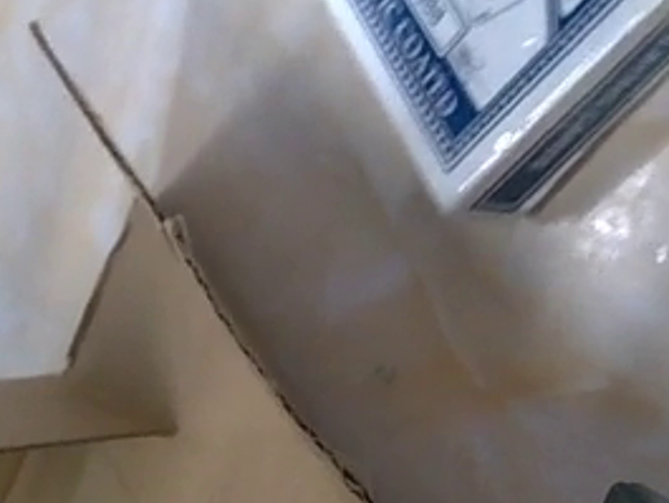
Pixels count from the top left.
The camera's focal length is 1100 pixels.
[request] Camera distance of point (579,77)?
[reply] It's about 16.1 centimetres away.
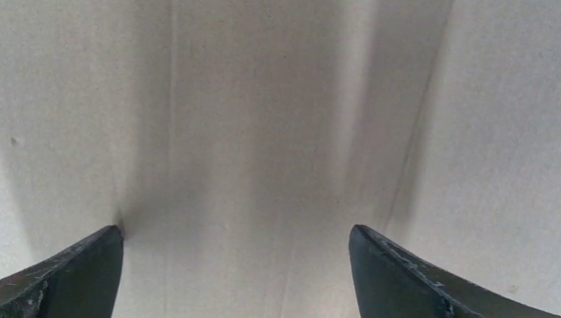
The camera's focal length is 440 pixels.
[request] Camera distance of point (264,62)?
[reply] It's about 12.9 centimetres away.
